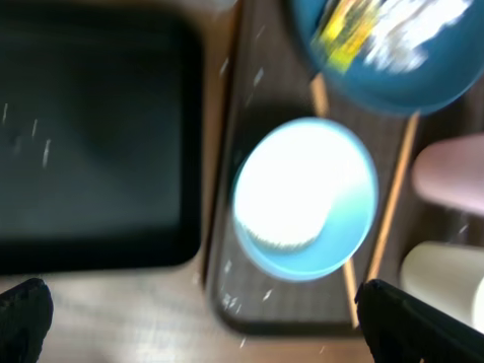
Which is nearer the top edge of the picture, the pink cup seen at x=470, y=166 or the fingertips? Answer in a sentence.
The pink cup seen at x=470, y=166 is closer to the top edge than the fingertips.

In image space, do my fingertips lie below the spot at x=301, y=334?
No.

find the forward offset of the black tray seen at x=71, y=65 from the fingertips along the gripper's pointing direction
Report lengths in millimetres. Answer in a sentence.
Counting only the direction the gripper points, the black tray seen at x=71, y=65 is ahead of the jaw tips by 190 mm.

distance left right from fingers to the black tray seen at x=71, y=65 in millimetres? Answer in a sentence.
To line the gripper up with the black tray seen at x=71, y=65, it needs to move 99 mm to the left.

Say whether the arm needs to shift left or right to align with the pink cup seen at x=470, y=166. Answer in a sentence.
Relative to my fingers, the pink cup seen at x=470, y=166 is on my right.

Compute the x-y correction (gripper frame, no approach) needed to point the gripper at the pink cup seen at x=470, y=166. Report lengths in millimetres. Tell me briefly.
Go 217 mm to the right and 34 mm down.

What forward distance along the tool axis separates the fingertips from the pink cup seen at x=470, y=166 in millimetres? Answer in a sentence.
Along the tool axis, the pink cup seen at x=470, y=166 sits beyond the tool tip by 172 mm.

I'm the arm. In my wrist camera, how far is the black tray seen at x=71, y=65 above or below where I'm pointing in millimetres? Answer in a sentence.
To bring the jaws onto the black tray seen at x=71, y=65 vertically in the wrist view, the gripper should travel 42 mm up.

